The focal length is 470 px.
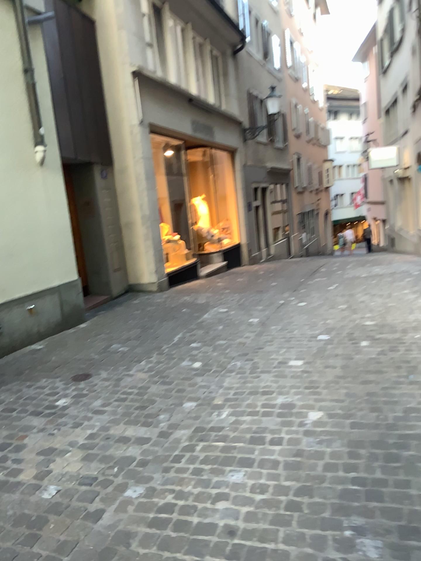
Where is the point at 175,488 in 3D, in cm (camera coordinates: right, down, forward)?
(-16, 102, 223)

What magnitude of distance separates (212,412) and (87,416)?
832mm

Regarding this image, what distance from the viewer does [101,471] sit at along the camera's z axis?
2.44m

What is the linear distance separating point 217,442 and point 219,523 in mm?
679

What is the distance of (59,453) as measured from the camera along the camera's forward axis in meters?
2.64

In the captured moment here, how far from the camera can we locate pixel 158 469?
2.41 meters

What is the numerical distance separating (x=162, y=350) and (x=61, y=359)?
922 millimetres

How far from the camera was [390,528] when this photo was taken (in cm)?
181

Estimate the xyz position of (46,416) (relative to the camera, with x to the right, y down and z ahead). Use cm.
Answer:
(-110, 95, 314)

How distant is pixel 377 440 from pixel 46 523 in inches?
65.1

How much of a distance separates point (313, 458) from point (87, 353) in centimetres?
269

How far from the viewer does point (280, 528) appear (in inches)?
73.9

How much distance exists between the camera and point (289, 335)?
4.55 meters

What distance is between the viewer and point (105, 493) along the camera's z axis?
2.25 metres

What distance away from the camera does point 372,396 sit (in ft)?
9.68

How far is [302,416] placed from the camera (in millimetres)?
2803

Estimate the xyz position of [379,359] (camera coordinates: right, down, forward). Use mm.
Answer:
(1304, 653, 3592)
